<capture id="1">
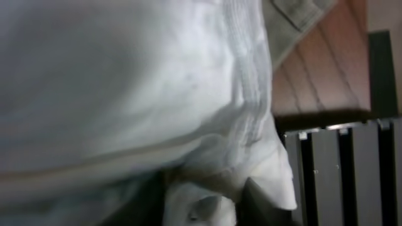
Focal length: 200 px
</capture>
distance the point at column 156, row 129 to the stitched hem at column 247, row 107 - 0.042 m
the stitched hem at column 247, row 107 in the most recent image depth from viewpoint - 0.093 m
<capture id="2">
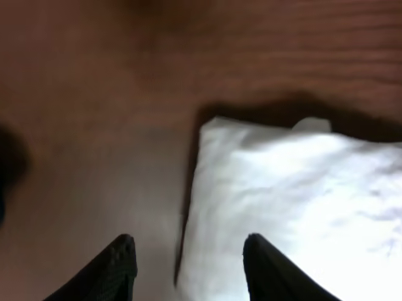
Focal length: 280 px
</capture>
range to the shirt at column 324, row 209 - 0.199 m
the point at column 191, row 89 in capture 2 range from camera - 0.232 m
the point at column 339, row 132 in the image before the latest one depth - 0.097 m
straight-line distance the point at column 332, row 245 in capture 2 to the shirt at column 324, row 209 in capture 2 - 0.028 m
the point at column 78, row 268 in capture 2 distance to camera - 0.248 m
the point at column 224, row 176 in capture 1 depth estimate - 0.090 m
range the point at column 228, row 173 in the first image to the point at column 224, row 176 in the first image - 0.002 m
